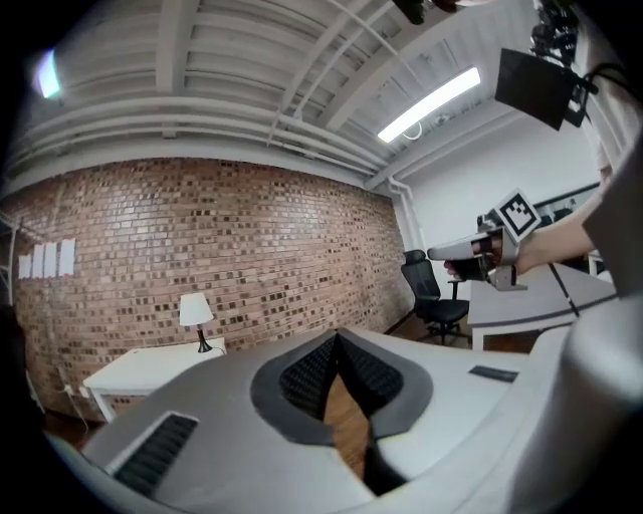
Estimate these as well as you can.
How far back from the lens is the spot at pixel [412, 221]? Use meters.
2.30 m

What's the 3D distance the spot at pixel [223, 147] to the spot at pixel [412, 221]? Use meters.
2.75 m

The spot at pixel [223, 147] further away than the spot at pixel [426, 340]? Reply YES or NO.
NO

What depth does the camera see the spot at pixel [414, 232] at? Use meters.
2.28 m

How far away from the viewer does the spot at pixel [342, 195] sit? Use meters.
1.95 m

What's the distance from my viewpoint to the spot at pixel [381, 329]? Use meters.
1.86 m

